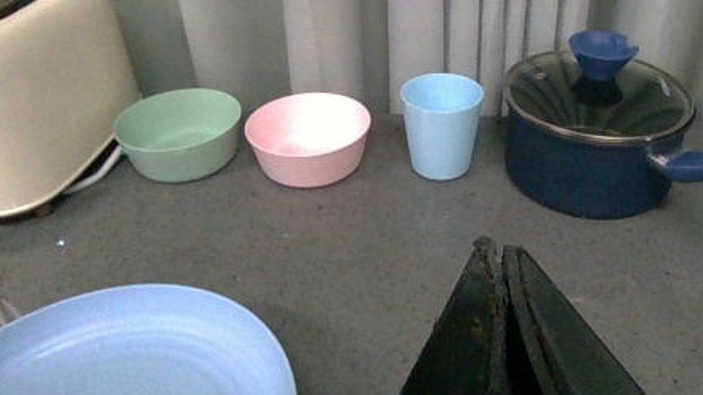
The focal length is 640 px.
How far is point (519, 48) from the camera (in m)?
0.675
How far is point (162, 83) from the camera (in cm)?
74.2
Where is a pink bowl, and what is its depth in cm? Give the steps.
Location: (308, 138)
Opposite edges: (247, 139), (365, 139)
Apparent size = 365 - 247 = 118 px
Real size ≈ 11.1 cm
Distance from the camera = focal length * real size / apparent size = 640 * 11.1 / 118 = 60.2 cm
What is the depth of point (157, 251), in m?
0.517
